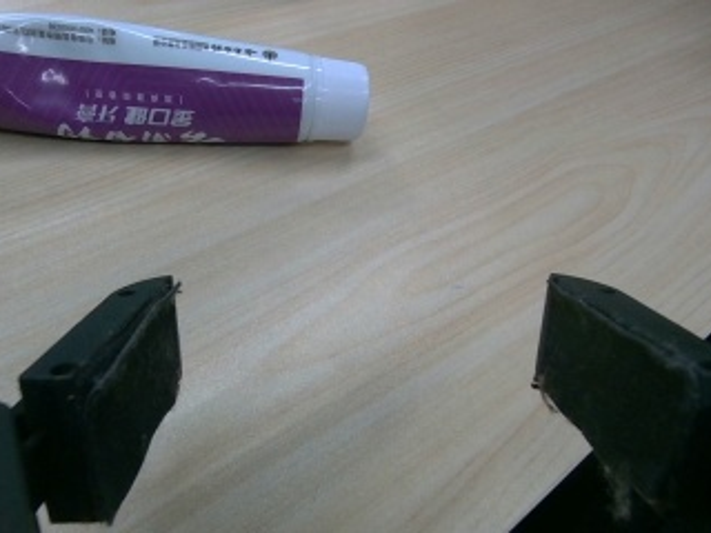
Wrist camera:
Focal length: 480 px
[INFO] depth of the surface at (229, 269): 14.3 cm
[INFO] range to the tube near (118, 94): 14.8 cm
[INFO] Euclidean the tube near (118, 94)–the surface at (229, 269): 6.8 cm
[INFO] range the surface at (116, 227) to the surface at (483, 376): 11.8 cm
[INFO] estimated depth of the surface at (314, 121): 16.4 cm
[INFO] estimated 3D distance, the surface at (354, 389) to the surface at (314, 121): 9.0 cm
[INFO] Distance (the surface at (569, 23), the surface at (287, 118)): 20.2 cm
[INFO] nearer item, the surface at (116, 227) vs the surface at (569, 23): the surface at (116, 227)
